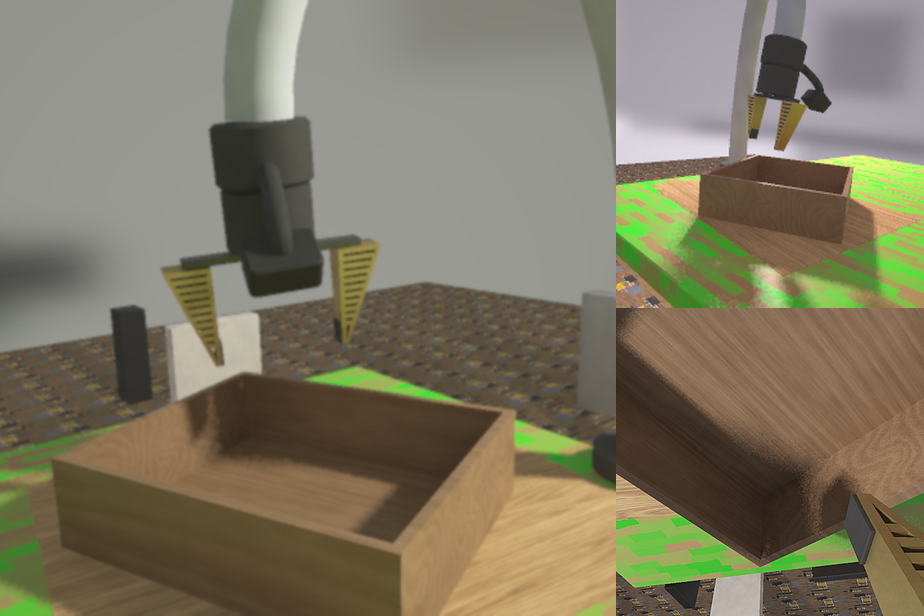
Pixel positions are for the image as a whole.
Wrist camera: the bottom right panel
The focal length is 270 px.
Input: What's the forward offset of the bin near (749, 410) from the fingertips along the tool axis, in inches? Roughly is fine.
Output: It's 4 inches.
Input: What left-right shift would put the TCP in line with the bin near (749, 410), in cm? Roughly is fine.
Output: My estimate is 1 centimetre to the right.
